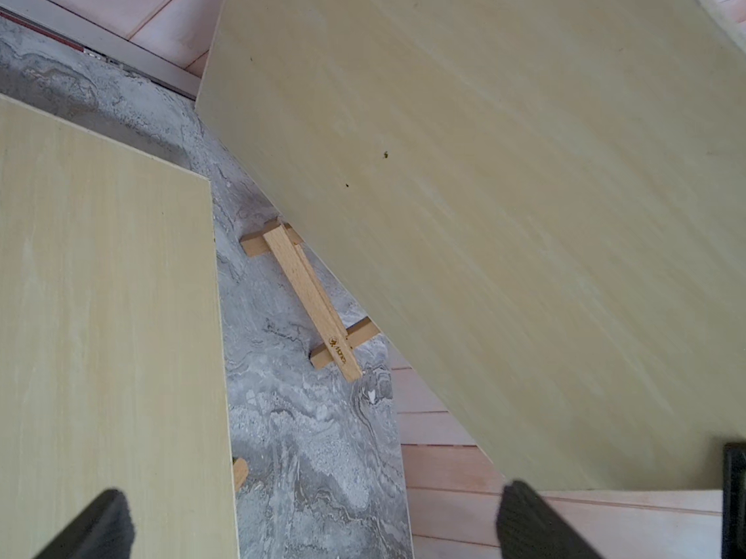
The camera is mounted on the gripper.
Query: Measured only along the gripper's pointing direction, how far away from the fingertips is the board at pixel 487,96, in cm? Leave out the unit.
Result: 18.4
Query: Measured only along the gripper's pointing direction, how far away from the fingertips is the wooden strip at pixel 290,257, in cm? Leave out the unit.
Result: 35.0
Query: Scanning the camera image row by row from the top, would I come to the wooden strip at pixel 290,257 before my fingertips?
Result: yes
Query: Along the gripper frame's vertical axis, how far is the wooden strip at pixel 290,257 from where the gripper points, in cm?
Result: 12.7 down
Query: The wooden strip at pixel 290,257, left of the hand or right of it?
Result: left
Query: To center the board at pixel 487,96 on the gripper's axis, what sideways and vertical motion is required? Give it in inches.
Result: 3.6 to the right; 2.0 up
